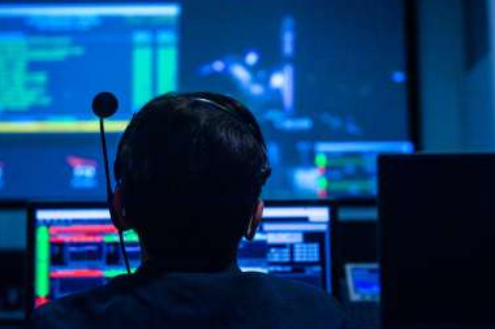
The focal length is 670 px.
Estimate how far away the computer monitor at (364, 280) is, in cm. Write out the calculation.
Edge pixels: (362, 263), (362, 301)
Real size ≈ 9.4 cm
Size in the image = 301 - 263 = 38 px
Distance from the camera = focal length · real size / size in the image = 670 · 9.4 / 38 = 165.7 cm
